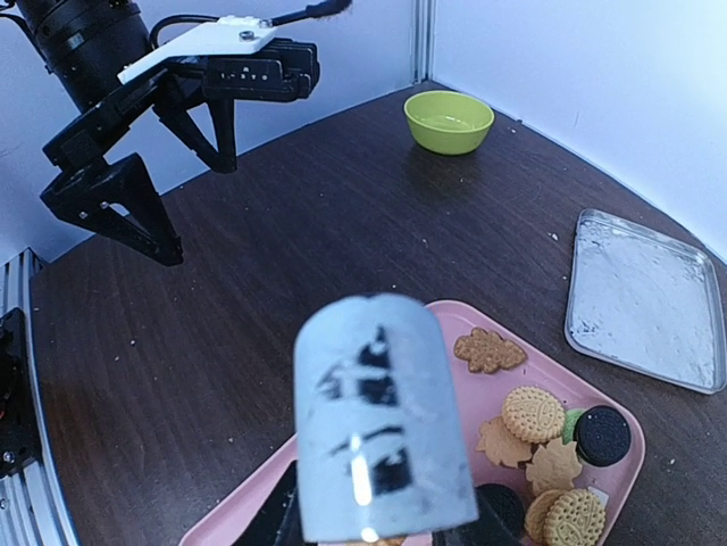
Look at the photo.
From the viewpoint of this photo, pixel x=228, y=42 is 139 millimeters away.
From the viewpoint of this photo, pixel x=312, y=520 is 72 millimeters away.
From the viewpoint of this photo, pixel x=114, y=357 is 297 millimeters away.
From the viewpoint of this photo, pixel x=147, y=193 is 162 millimeters away.
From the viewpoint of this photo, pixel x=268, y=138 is 553 millimeters away.
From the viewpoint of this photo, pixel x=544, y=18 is 421 millimeters away.
